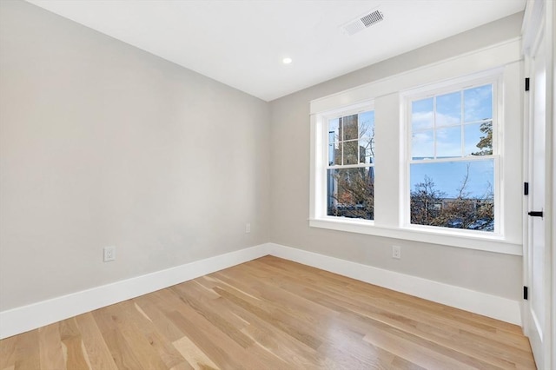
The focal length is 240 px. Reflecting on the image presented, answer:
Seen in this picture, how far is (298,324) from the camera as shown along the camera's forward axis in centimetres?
191

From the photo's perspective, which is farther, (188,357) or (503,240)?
(503,240)

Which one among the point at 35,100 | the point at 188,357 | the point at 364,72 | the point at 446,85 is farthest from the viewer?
the point at 364,72

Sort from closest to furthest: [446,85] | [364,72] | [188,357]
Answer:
[188,357], [446,85], [364,72]

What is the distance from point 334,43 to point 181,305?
2.92 m

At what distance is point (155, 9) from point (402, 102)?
98.8 inches

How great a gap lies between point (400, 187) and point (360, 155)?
2.25ft

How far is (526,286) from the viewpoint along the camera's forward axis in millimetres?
1801

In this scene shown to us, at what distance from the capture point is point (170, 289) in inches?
100

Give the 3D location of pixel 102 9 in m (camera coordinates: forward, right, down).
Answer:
(1.92, -1.42, -1.42)

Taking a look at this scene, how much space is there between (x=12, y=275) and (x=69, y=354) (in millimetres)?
776

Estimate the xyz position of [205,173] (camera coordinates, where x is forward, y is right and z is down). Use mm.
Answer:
(3035, -929, -150)

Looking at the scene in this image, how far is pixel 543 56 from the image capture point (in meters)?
1.42

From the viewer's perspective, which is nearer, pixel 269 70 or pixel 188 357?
pixel 188 357

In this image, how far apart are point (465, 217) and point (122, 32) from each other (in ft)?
12.1

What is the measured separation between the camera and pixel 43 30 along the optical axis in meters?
1.90

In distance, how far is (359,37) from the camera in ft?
7.42

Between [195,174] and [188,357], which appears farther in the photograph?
[195,174]

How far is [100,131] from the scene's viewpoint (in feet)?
7.14

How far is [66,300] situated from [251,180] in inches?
94.1

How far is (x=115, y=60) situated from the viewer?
2.28 meters

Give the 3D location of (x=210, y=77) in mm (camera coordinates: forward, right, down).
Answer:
(3066, -871, -1388)

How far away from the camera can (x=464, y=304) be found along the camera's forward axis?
6.95 feet
